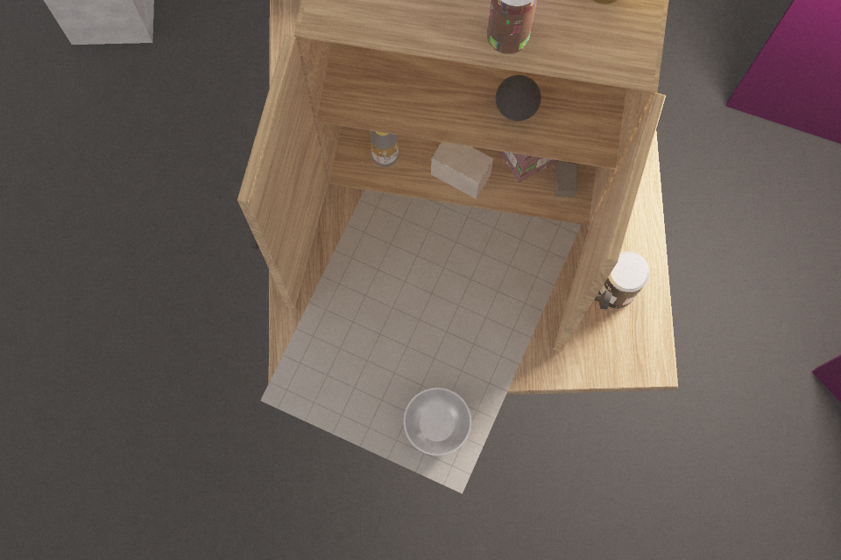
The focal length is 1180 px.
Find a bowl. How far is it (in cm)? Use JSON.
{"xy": [437, 421], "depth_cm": 191.6}
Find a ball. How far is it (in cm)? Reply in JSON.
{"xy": [518, 98], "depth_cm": 168.7}
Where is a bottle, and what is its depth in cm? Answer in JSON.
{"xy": [384, 148], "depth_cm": 193.7}
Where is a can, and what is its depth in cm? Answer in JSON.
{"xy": [626, 279], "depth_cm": 185.6}
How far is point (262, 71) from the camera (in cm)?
294.7
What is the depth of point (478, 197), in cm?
201.1
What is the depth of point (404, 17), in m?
1.48
